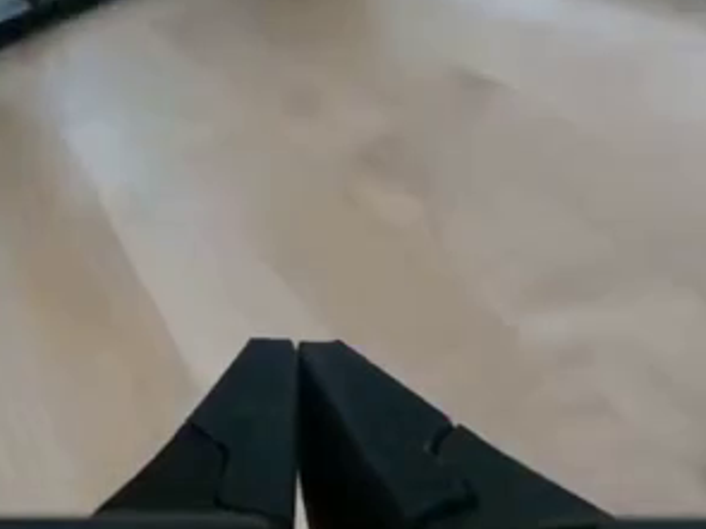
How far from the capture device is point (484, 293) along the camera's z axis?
26.3 cm

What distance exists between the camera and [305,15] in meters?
0.494

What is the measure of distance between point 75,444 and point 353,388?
7.38 inches

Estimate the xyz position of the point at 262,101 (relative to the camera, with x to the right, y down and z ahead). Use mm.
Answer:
(-50, -88, 410)

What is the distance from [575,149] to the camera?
31.8cm

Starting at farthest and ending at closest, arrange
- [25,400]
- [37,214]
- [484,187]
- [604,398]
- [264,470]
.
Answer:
[37,214]
[484,187]
[25,400]
[604,398]
[264,470]

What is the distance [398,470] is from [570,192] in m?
0.244

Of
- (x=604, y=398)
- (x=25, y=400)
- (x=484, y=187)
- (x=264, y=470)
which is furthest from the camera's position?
(x=484, y=187)

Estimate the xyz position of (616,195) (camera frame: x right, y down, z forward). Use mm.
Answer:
(90, -25, 291)

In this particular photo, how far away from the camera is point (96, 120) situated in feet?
1.440

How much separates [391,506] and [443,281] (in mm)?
207

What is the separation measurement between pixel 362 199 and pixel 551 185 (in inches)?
2.80

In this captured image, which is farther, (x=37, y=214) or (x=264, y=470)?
(x=37, y=214)

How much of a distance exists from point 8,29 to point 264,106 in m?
0.334

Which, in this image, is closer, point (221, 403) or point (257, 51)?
point (221, 403)

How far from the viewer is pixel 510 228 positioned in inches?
11.30

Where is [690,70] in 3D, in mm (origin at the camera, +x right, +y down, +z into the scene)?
(138, -81, 346)

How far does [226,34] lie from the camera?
19.67 inches

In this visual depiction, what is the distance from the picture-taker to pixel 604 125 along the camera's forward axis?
32.7cm

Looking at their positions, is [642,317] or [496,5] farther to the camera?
[496,5]

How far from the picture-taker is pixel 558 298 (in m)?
0.257

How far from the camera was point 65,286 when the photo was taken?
31.3 cm

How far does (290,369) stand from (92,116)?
15.79 inches
